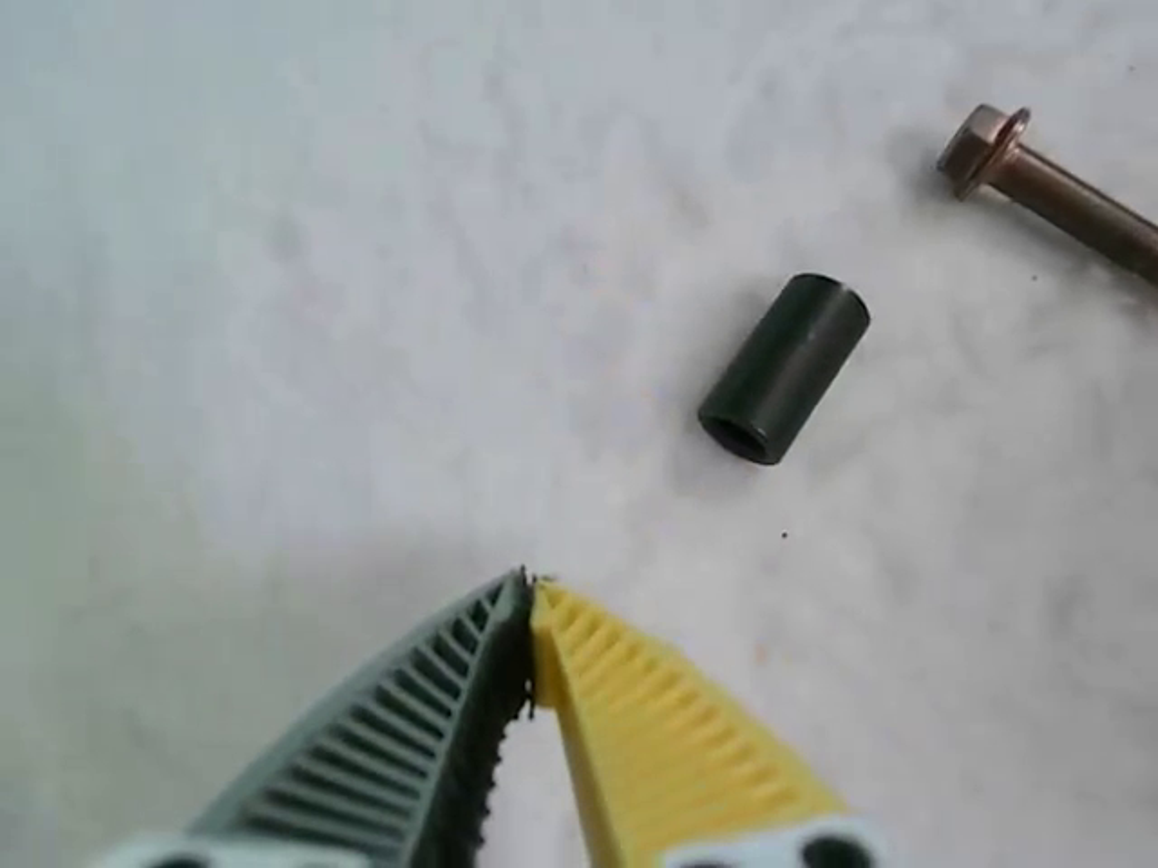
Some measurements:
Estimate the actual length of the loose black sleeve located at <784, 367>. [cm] 3.9
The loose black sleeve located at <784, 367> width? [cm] 1.8
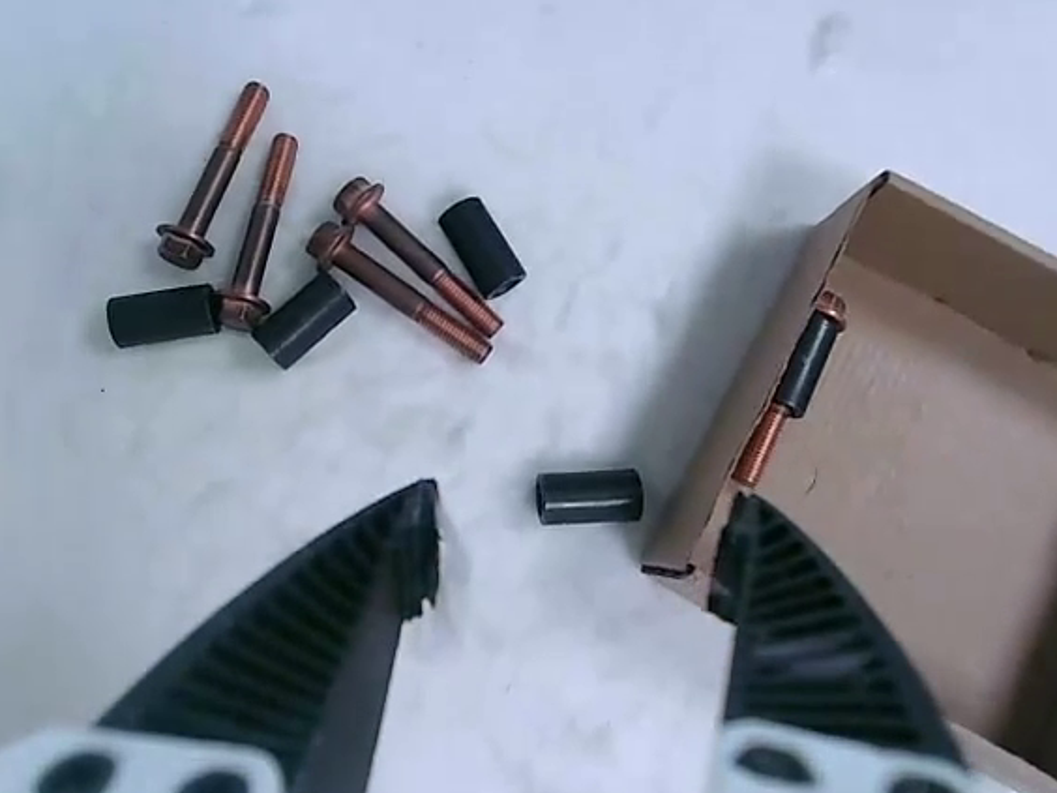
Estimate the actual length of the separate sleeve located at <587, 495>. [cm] 3.5
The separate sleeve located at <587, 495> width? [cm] 1.7
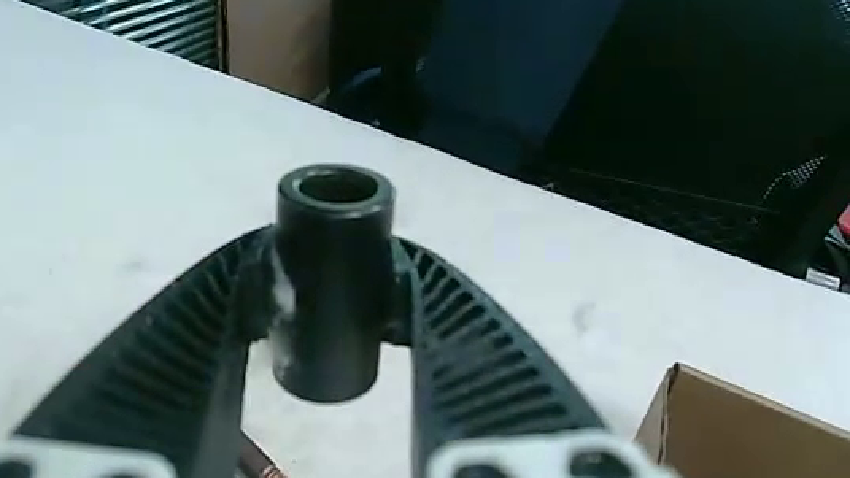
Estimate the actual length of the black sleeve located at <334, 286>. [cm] 4.3
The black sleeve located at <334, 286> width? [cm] 2.1
